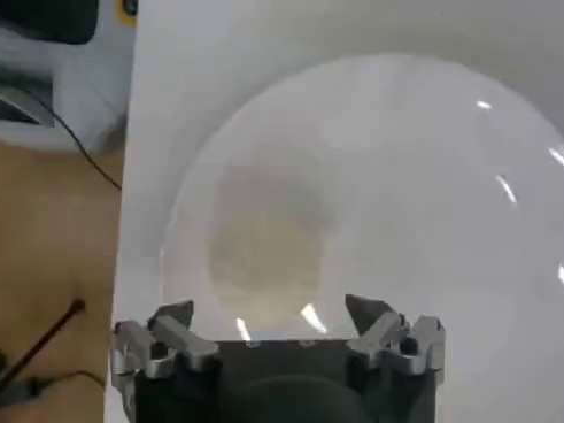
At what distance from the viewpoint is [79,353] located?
40.14 inches

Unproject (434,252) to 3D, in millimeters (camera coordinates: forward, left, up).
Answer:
(289, -114, -31)

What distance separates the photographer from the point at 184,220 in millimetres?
258

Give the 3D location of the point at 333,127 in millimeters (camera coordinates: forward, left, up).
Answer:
(264, -35, 58)

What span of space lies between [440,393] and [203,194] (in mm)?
239

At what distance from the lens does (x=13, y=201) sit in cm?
96.3

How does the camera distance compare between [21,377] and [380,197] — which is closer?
[380,197]

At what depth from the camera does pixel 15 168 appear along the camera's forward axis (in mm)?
954

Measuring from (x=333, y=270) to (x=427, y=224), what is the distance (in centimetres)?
7.7

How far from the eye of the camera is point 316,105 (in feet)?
0.841

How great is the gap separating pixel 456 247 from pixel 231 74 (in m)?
0.210

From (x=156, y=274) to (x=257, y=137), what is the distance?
129mm

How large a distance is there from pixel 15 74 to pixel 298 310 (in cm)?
77.9

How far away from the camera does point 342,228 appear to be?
28.2 cm

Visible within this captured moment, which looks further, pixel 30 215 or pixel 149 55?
pixel 30 215

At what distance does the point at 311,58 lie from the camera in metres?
0.274

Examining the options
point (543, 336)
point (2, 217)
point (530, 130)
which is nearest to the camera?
point (530, 130)

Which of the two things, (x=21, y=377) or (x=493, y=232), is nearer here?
(x=493, y=232)

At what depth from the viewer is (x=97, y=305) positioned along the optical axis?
1009 mm

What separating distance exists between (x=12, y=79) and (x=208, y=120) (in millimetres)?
693

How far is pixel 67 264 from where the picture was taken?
99.1 cm

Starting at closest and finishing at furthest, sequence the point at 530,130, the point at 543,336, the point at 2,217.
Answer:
the point at 530,130 → the point at 543,336 → the point at 2,217

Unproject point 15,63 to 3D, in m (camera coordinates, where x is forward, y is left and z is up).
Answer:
(0.706, 0.533, 0.296)
